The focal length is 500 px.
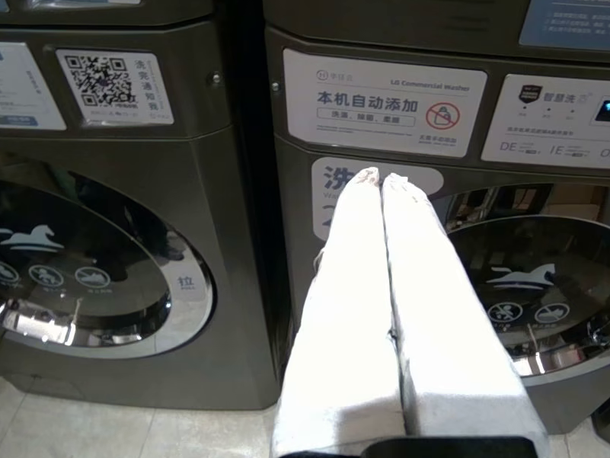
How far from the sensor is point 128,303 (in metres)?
0.880

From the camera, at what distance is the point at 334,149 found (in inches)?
21.39

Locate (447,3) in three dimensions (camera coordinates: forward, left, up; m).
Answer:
(0.399, -0.116, 0.184)

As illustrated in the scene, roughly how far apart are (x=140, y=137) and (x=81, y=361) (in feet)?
2.190

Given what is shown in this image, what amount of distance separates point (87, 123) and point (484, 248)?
1.670 ft

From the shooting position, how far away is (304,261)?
72.6cm

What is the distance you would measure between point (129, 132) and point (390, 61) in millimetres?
298

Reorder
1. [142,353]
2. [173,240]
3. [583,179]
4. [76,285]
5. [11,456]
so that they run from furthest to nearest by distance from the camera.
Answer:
[11,456]
[142,353]
[76,285]
[173,240]
[583,179]

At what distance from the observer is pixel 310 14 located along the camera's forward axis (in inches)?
16.97

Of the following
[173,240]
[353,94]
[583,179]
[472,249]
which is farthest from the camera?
[173,240]

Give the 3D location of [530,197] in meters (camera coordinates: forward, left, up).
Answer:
(0.562, -0.259, 0.036)

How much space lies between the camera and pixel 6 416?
49.82 inches

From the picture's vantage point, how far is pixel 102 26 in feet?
1.541

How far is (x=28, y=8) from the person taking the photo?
0.456 m

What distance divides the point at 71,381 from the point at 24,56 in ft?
2.847

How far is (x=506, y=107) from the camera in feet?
1.531

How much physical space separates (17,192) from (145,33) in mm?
337

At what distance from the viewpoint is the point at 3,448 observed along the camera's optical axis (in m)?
1.217

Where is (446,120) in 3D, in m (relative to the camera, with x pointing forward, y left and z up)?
(0.489, -0.140, 0.108)

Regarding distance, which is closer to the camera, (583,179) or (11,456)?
(583,179)

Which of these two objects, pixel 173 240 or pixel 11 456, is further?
pixel 11 456

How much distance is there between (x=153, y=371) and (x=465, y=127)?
83.7 cm

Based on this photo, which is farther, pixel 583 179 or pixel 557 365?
pixel 557 365
